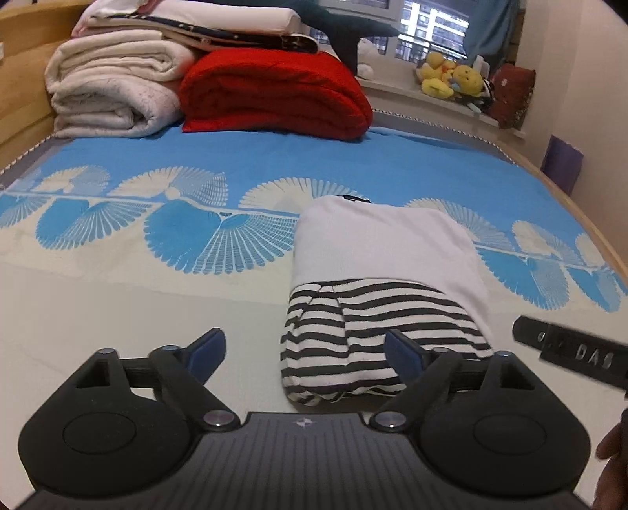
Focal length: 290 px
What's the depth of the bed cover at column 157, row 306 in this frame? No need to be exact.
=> It's roughly 0.32m from the lens.
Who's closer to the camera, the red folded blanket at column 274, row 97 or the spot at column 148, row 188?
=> The spot at column 148, row 188 is in front.
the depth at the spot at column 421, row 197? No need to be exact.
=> Approximately 0.62m.
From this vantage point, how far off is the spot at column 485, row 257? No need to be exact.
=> It's about 0.49m away.
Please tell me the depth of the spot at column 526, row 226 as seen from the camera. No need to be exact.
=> It's about 0.62m away.
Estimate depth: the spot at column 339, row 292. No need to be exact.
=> About 0.28m from the camera.
